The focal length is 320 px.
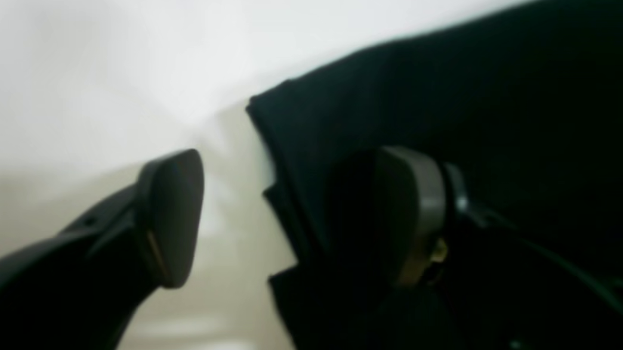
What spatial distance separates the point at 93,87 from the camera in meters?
0.161

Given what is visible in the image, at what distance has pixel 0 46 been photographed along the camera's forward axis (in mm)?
169

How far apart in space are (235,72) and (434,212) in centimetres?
10.2

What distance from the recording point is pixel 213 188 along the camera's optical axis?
0.525ft

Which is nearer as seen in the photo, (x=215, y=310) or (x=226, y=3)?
(x=226, y=3)

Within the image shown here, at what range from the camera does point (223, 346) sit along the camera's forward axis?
0.624 feet

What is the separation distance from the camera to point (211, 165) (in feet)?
0.514

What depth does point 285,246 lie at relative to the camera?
156mm

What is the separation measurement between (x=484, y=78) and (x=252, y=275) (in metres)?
0.139

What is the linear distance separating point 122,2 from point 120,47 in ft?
0.063

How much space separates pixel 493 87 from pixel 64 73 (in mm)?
202

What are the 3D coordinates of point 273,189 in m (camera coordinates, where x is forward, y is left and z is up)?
(0.151, 0.018, -0.007)

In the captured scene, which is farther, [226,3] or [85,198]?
[85,198]

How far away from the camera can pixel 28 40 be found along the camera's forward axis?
0.536 ft

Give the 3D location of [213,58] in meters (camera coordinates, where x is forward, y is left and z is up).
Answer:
(0.141, 0.043, 0.050)

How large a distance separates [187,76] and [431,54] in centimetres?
10.4

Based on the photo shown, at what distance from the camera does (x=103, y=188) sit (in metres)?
0.179

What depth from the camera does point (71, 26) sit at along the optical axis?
154mm

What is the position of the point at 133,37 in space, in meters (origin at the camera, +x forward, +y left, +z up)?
(0.148, 0.082, 0.063)

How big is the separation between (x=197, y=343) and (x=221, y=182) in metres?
0.112
